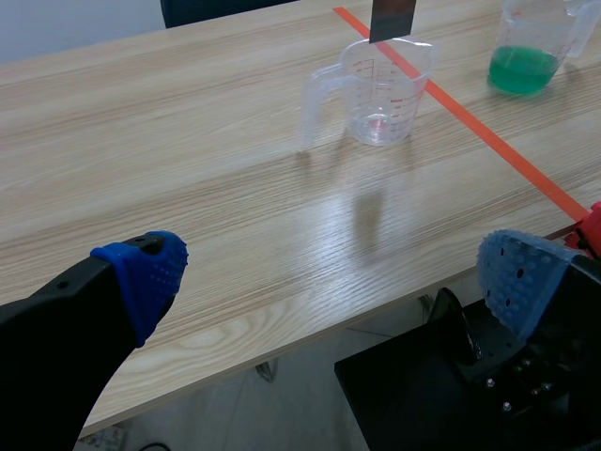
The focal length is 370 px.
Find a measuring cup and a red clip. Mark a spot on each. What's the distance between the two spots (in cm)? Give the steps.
Measuring cup: pixel (382, 96), depth ~ 35.1 cm
Red clip: pixel (585, 237), depth ~ 32.1 cm
Difference across the image ~ 21.9 cm
Depth difference = 35.1 - 32.1 = 3.0 cm
Distance = sqrt(difference across the image**2 + depth difference**2) = sqrt(21.9**2 + 3.0**2) = 22.1 cm
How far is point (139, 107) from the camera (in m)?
0.48
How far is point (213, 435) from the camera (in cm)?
90.0
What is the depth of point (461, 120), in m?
0.43
